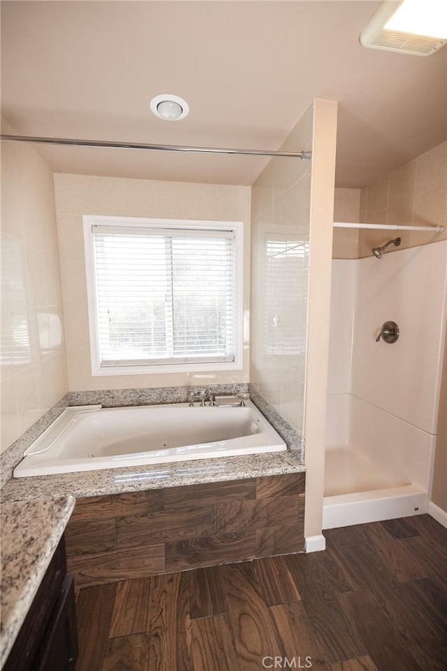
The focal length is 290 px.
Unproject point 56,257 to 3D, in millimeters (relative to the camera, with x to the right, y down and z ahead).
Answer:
(-1222, -566, 2141)

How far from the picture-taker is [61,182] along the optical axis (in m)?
2.14

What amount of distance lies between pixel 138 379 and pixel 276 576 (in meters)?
1.59

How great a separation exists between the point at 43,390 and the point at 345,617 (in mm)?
2002

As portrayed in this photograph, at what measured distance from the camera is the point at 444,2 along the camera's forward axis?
892 mm

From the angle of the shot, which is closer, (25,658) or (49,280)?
(25,658)

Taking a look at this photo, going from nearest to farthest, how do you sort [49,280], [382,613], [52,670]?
[52,670] < [382,613] < [49,280]

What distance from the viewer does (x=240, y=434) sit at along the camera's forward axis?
2240 millimetres

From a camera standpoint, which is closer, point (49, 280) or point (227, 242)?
point (49, 280)

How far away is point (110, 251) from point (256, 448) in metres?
1.79

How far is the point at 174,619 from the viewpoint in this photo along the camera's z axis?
1.30 m

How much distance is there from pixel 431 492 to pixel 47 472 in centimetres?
232

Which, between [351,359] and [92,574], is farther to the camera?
[351,359]

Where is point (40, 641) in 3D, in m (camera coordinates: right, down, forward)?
(-0.46, 0.76, 0.73)

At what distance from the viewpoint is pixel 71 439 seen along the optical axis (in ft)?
6.37

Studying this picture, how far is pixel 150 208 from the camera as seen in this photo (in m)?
2.28

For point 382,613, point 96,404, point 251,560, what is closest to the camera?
point 382,613

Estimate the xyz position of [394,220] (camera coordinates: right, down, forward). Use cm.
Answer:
(126, -85, 217)

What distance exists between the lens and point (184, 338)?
249 cm

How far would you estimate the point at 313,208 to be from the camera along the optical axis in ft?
4.71

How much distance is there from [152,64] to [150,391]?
202 centimetres

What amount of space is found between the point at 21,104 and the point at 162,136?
0.67 metres

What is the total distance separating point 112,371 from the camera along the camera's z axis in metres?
2.37
